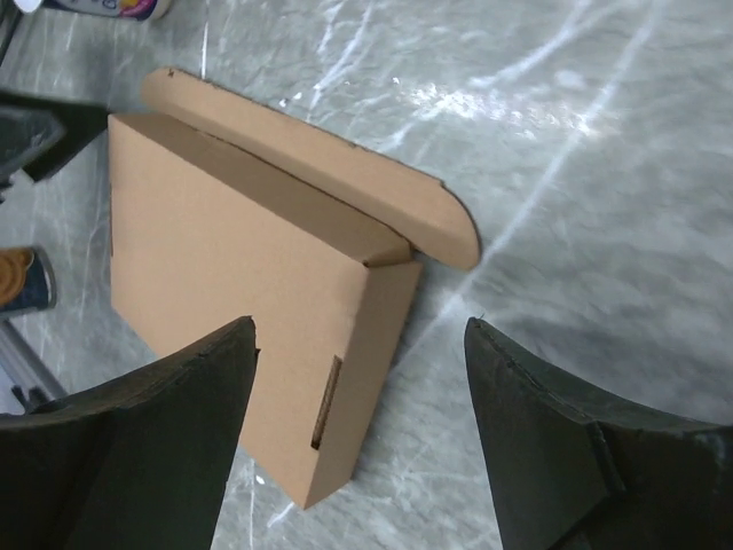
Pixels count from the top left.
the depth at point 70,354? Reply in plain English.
The estimated depth of point 70,354 from the camera is 47.9 centimeters.
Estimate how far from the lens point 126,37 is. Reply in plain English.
Relative to the camera, point 126,37 sits at a depth of 29.6 centimeters.
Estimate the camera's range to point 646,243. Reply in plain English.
The distance between the lens and point 646,243 is 13.3 centimeters.
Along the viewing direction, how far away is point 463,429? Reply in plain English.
The estimated depth of point 463,429 from the camera is 18.4 centimeters.
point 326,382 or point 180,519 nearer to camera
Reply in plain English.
The nearer to the camera, of point 326,382 and point 180,519, is point 180,519.
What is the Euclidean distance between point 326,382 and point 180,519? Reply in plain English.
The vector from point 326,382 to point 180,519 has a length of 8.8 centimeters.
